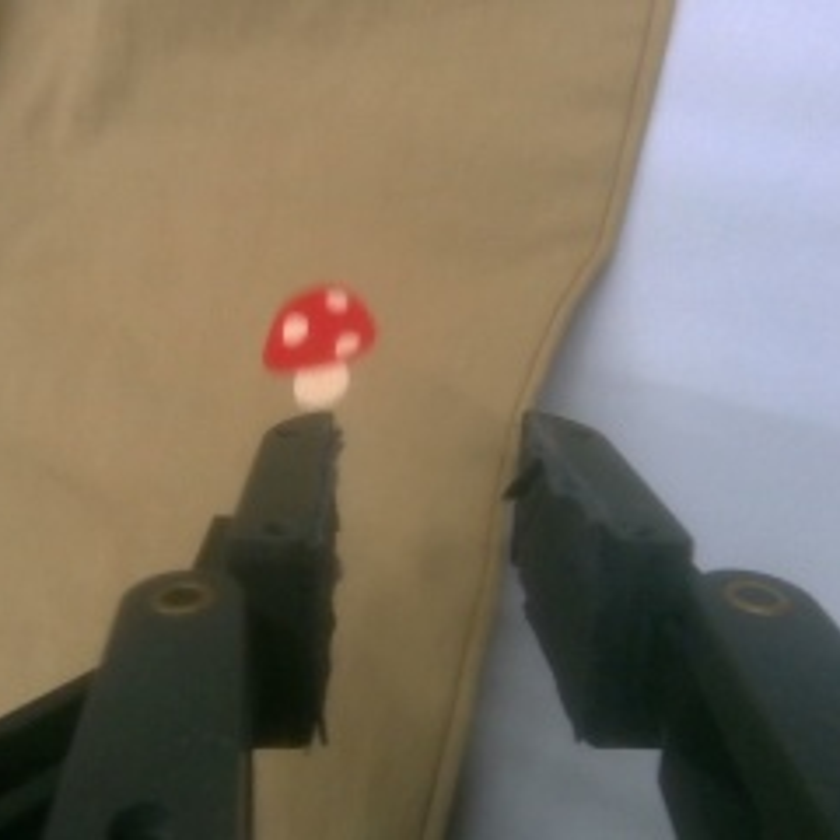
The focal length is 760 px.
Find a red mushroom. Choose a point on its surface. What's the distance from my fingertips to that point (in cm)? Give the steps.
Where the fingertips would meet: at (419, 464), depth ≈ 11.2 cm
Red mushroom: at (320, 334), depth ≈ 16.0 cm
Forward = object depth − fingertip depth = 16.0 − 11.2 = 4.8 cm
Right of the fingertips ≈ -1.7 cm
Down from the fingertips ≈ -2.5 cm
Total distance = √(forward² + right² + down²) = √(4.8² + (-1.7)² + (-2.5)²) = 5.7 cm
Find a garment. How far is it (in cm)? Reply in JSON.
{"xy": [110, 166], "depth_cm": 19.1}
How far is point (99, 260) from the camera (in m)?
0.183
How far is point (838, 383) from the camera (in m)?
0.132
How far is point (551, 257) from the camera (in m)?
0.153
